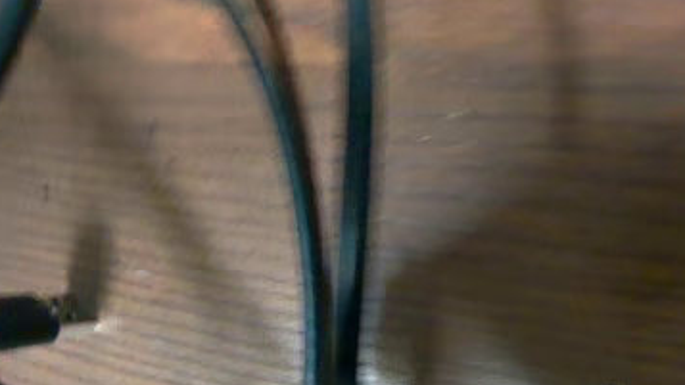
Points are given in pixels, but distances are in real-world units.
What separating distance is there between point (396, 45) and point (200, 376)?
85 mm

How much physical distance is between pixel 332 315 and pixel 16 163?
10.1 cm

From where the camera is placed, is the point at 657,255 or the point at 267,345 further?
the point at 267,345

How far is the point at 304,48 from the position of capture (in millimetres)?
136

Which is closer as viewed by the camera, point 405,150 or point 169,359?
point 405,150

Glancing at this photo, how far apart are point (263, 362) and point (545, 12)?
0.091 meters

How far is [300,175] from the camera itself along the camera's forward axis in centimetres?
13.4

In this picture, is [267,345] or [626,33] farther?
[267,345]

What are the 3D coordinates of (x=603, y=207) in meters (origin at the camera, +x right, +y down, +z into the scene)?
(0.046, 0.003, 0.108)

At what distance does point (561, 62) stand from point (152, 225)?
0.322 feet

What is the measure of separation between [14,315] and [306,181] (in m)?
0.077

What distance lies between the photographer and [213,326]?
5.57 inches

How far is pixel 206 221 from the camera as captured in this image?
14.4 cm

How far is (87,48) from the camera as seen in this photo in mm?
163

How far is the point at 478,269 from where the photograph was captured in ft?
0.382

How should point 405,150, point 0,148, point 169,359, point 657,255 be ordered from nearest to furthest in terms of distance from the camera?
point 657,255 → point 405,150 → point 169,359 → point 0,148

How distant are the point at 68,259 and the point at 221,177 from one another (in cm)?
5.1

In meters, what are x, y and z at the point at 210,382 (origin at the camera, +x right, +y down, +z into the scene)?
(-0.030, 0.043, 0.141)

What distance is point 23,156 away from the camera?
17.1cm

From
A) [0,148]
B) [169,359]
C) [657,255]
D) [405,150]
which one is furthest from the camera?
[0,148]

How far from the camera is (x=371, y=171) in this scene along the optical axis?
0.127 meters

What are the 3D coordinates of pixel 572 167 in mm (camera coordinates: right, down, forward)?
(41, -4, 110)

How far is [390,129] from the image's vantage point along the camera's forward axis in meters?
0.126
